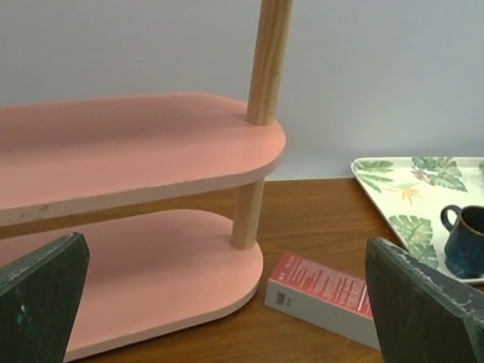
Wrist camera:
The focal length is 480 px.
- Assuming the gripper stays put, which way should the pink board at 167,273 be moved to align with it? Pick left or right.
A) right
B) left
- A)
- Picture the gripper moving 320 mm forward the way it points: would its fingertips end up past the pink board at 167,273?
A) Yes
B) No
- A)
